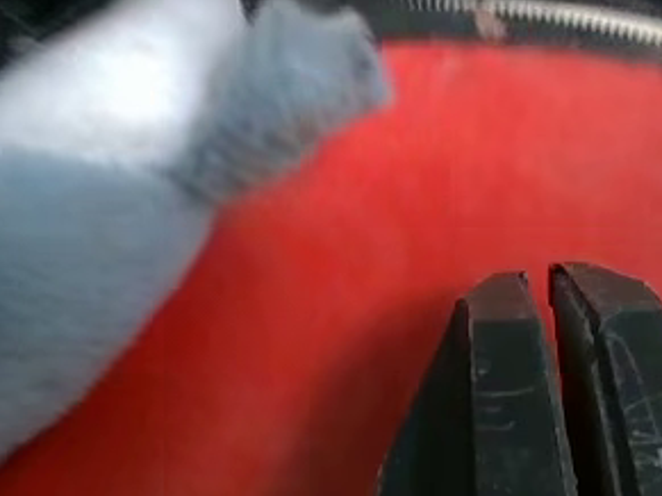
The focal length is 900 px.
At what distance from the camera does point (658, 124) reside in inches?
4.90

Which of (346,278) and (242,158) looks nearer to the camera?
(242,158)

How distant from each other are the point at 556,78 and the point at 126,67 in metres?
0.070

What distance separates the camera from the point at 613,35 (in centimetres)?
13.5

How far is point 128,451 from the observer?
10.1 centimetres

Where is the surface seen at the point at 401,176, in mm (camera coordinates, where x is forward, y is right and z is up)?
(122, 10, 10)

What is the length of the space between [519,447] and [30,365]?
4.5 centimetres

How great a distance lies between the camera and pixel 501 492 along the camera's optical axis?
0.202 feet

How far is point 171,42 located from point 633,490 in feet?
0.188

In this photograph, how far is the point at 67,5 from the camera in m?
0.078

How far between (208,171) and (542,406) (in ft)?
0.126

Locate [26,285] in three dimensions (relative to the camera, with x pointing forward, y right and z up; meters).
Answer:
(0.081, -0.026, -0.003)

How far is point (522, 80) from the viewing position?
130 millimetres

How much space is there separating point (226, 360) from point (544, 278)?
0.133ft

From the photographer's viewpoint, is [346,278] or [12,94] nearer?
[12,94]

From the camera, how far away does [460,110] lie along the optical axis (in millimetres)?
128

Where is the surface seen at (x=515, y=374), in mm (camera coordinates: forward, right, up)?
(71, 15, -10)

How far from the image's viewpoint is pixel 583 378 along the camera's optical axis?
76 millimetres

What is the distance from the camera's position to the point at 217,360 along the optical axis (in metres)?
0.106
